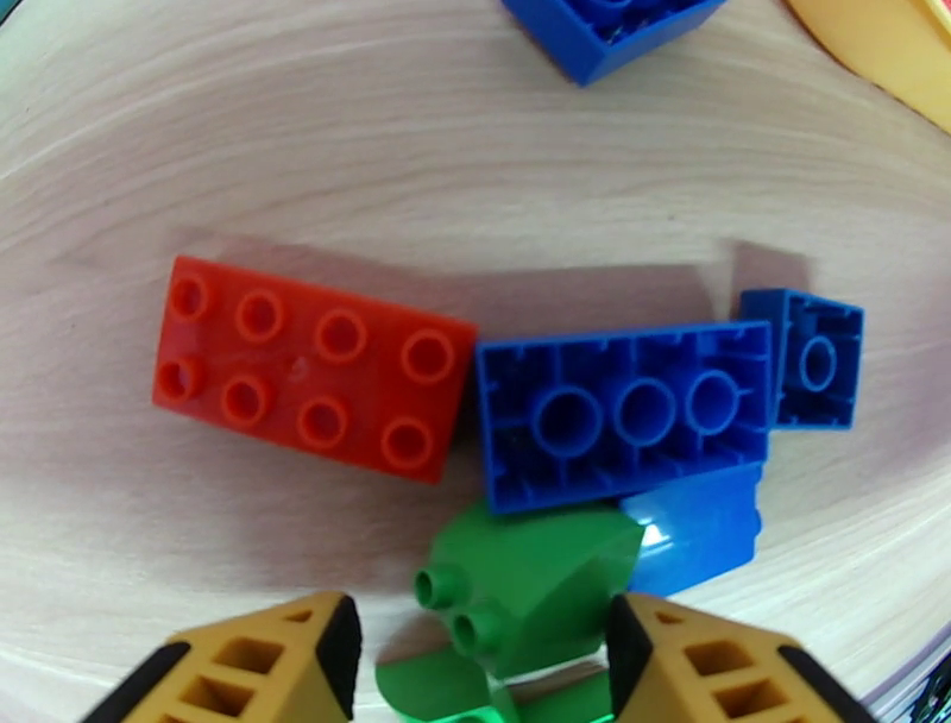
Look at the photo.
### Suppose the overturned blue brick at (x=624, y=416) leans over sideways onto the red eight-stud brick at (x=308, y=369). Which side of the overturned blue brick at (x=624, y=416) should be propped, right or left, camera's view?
left

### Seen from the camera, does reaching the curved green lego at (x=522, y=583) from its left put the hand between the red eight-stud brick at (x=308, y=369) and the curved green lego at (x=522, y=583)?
yes

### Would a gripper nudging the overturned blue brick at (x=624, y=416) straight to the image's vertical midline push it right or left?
left

